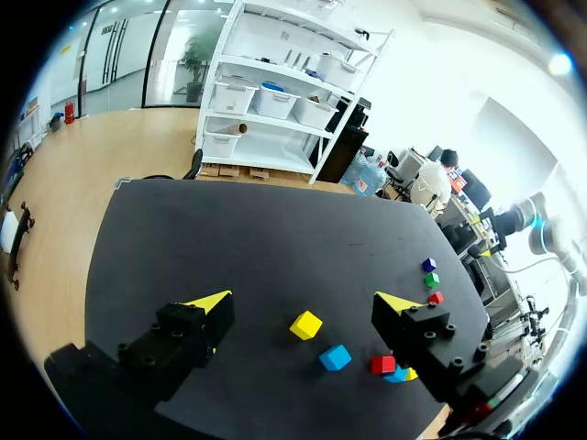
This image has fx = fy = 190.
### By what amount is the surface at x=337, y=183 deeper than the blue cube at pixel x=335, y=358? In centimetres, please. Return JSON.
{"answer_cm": 192.4}

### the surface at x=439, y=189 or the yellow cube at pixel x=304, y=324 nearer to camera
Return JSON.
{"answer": "yellow cube at pixel x=304, y=324"}

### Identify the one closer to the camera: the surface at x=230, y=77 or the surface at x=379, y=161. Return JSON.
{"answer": "surface at x=230, y=77"}

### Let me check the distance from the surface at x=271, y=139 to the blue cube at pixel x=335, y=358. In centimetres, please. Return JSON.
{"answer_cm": 193.4}

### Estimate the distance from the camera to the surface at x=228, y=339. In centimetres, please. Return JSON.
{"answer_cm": 21.2}

